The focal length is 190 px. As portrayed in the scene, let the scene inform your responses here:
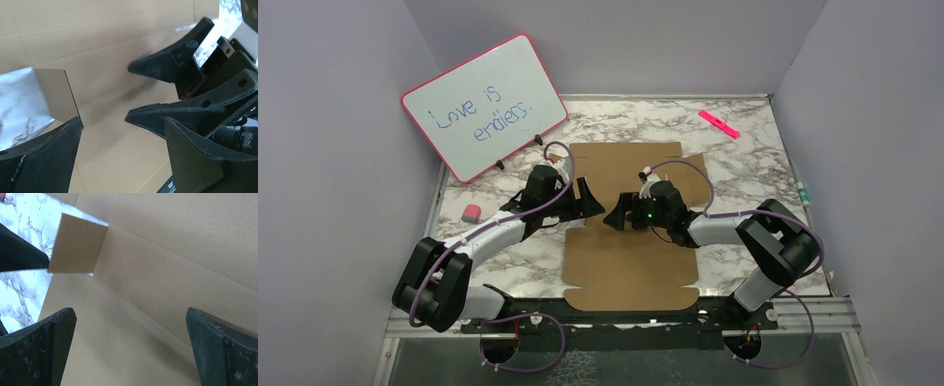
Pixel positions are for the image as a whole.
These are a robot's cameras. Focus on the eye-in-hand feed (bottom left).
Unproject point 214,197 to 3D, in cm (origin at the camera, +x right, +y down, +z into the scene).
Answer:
(6.4, -6.8, 14.0)

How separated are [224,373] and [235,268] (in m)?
0.077

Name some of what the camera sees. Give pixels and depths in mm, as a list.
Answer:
- cardboard (214,247): 139 mm

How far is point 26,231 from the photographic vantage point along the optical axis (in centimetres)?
33.4

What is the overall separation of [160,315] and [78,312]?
11.5 centimetres

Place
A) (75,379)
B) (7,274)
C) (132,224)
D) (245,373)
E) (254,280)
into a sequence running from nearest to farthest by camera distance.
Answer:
1. (245,373)
2. (254,280)
3. (132,224)
4. (75,379)
5. (7,274)

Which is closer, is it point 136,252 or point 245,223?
point 245,223

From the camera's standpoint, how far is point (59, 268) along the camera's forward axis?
0.188 m

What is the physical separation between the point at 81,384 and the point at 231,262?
21.2 cm

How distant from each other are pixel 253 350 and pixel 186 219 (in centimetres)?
11.9

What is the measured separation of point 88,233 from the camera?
0.638 ft

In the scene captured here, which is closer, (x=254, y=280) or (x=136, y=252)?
(x=254, y=280)

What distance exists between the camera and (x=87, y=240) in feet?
0.645

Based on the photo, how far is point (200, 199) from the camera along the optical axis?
0.146 m

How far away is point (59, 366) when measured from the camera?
12.2 cm

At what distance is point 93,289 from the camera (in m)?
0.224

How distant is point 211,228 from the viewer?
0.463ft

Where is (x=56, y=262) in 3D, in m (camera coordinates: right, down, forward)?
(-0.067, -0.025, 0.182)
